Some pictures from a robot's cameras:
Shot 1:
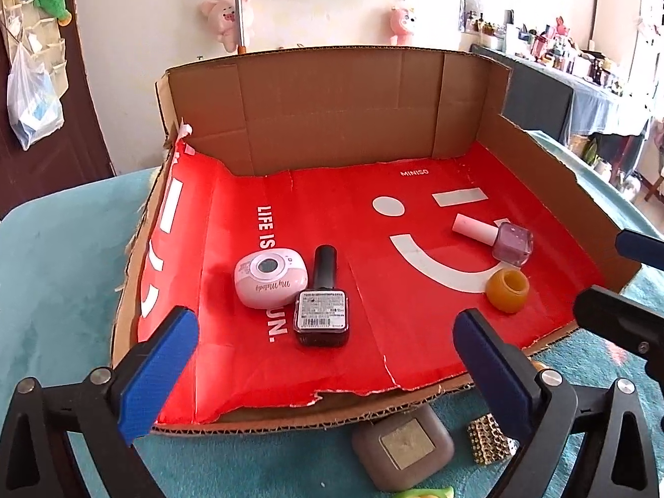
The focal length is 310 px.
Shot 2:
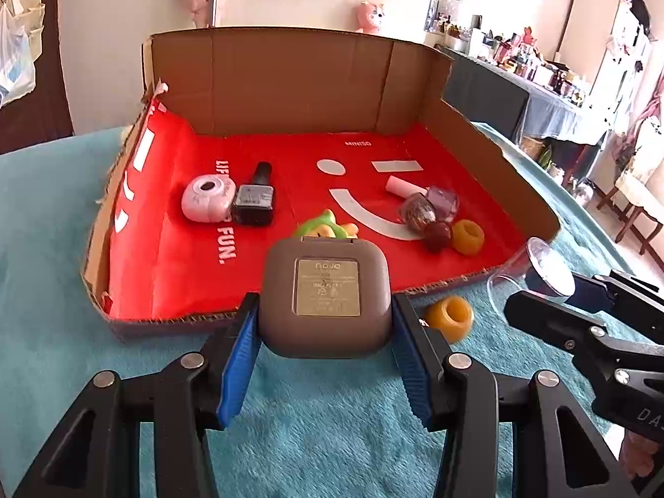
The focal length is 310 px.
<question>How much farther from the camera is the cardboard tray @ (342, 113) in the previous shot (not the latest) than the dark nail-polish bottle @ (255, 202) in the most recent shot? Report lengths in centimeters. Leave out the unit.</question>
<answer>5.8</answer>
